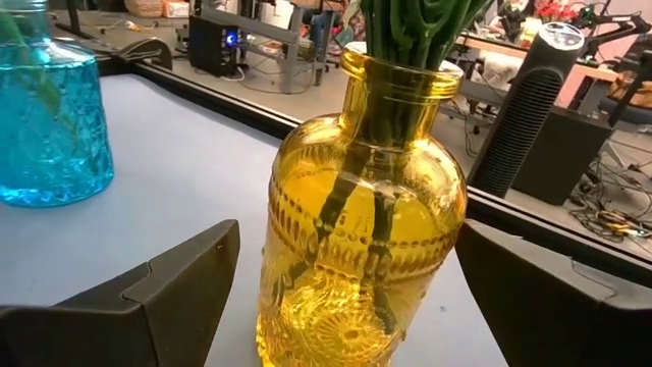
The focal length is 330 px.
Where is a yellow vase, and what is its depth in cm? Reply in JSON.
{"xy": [368, 187], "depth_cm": 8.8}
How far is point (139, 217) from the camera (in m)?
0.199
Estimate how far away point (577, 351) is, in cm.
6.5
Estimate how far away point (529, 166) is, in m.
2.152
